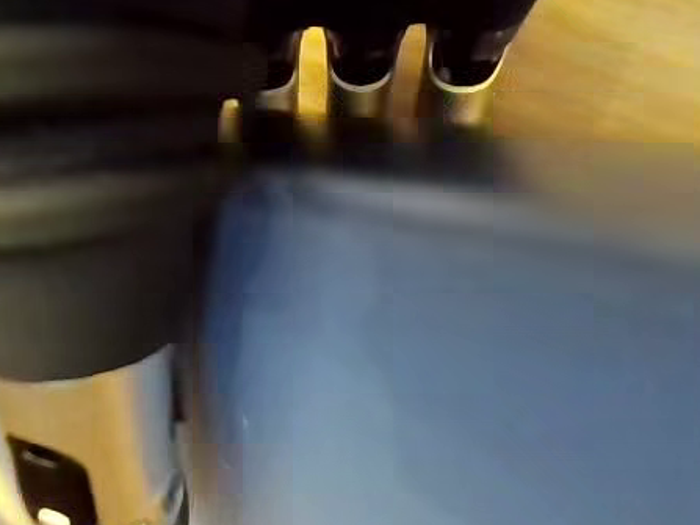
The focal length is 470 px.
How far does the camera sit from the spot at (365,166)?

8 centimeters

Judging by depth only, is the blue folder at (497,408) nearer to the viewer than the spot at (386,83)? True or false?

true

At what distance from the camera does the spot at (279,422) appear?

10 centimeters

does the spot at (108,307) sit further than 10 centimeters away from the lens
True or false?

false

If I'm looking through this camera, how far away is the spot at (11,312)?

6 centimeters

